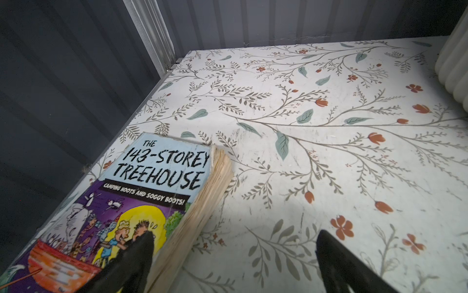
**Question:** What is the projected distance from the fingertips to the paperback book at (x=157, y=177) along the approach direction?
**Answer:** About 0.067 meters.

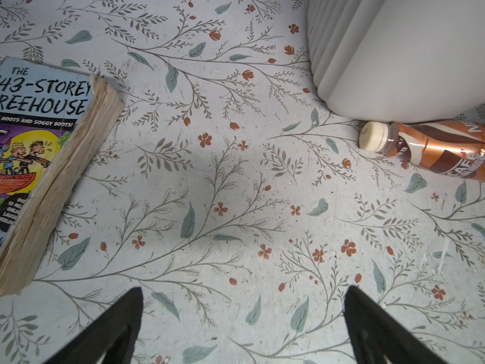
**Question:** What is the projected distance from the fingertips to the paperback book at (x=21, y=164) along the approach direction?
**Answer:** About 0.116 meters.

